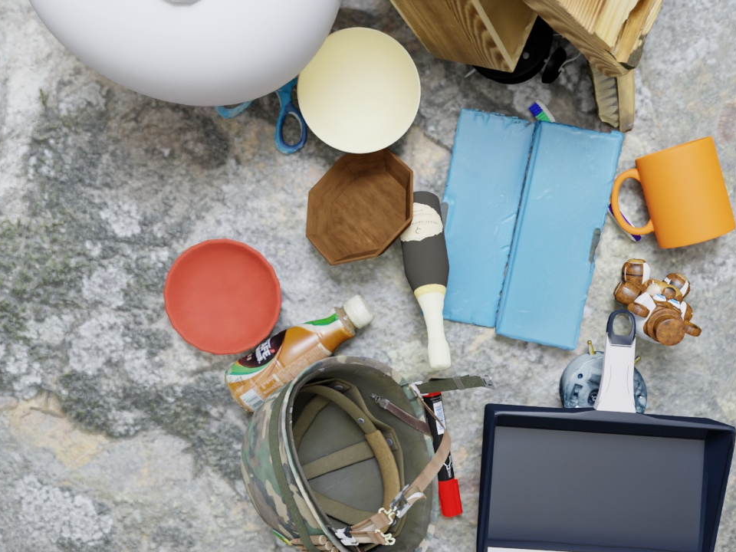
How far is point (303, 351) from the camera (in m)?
0.713
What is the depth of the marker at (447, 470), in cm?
77.5
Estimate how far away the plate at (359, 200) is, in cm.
71.8
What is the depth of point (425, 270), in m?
0.677
